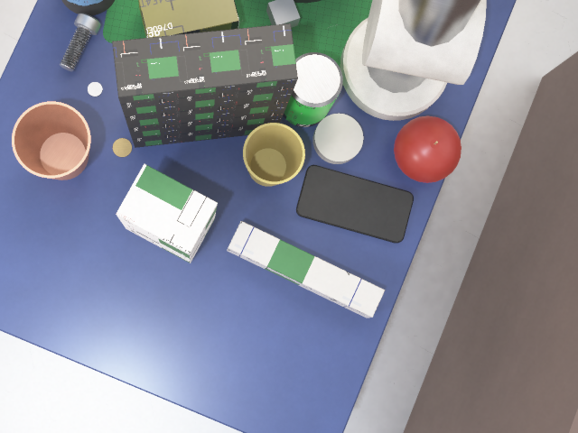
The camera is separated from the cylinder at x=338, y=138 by 1.24 m.
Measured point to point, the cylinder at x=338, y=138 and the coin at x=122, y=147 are 0.27 m apart.
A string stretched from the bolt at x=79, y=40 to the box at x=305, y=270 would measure 0.40 m.
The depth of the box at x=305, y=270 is 1.20 m.
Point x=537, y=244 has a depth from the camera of 1.55 m.
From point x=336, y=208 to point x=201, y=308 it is 0.21 m.
